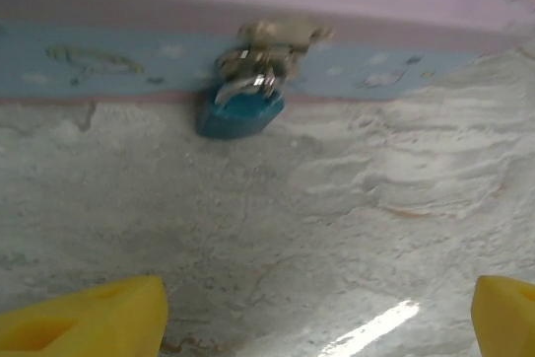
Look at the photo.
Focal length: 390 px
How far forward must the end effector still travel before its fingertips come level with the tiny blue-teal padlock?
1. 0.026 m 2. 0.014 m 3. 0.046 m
3. 0.046 m
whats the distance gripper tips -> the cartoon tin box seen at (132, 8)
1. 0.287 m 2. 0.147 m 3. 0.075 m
3. 0.075 m
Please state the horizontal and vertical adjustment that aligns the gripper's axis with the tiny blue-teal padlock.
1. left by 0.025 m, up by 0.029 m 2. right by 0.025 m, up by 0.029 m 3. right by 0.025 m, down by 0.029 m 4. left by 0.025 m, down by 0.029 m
1. left by 0.025 m, up by 0.029 m
